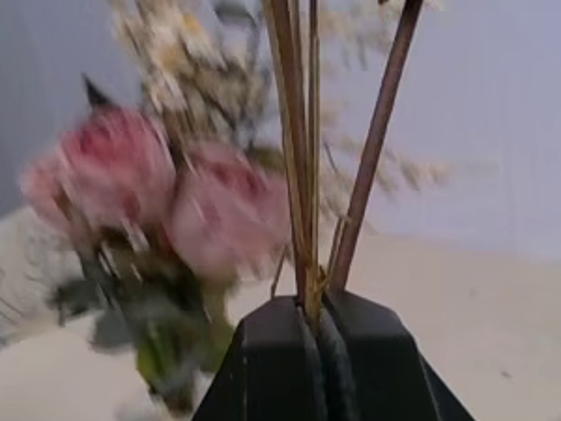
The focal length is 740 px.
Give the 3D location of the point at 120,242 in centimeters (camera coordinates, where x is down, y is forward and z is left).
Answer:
(1.1, 26.1, 5.7)

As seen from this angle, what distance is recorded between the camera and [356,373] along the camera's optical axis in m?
0.07

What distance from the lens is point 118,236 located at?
0.850 ft

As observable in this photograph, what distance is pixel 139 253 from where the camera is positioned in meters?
0.26

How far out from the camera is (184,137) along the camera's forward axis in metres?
0.25

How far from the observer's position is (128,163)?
0.776 feet

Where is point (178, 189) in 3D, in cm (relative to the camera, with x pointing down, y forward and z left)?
(-0.7, 24.5, 3.4)

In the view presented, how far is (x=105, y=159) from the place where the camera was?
236mm

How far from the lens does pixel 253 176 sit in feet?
0.81

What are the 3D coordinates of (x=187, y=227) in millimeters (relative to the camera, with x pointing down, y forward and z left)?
(6, 245, 31)

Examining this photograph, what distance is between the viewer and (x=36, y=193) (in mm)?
260

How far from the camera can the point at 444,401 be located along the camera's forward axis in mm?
70

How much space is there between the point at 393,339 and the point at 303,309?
1.7 centimetres
